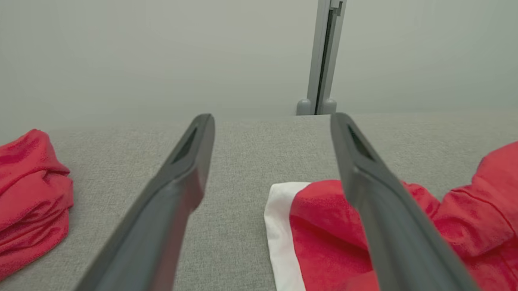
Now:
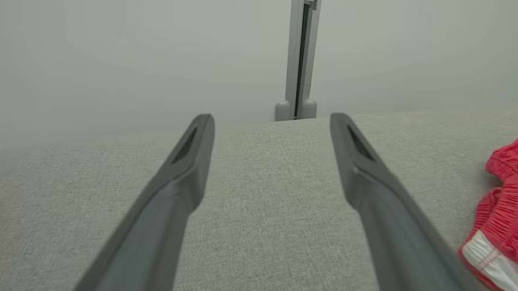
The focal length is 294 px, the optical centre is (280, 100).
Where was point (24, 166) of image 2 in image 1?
[93, 141]
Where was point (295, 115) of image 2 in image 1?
[315, 112]
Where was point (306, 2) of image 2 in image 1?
[331, 8]
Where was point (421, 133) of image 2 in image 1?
[434, 130]
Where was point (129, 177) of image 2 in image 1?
hidden
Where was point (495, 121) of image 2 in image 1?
[504, 123]
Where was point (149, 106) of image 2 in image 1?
[183, 98]
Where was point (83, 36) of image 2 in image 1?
[130, 33]
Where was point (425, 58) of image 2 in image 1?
[441, 64]
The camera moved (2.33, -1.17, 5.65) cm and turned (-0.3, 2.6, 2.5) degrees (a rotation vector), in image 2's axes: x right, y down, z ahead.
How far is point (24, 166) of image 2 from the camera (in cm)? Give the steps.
Same point in image 1: (93, 141)
Lens distortion: too large to triangulate
Depth: about 31.9 cm
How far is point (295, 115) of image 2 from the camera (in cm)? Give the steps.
Same point in image 1: (315, 112)
Lens distortion: small
With the camera's turn undone = (315, 112) rotated by (0.3, -2.6, -2.5) degrees = (302, 109)
Shift in x = 302 - 295 = 7 px, too small to triangulate
Depth: about 81.1 cm
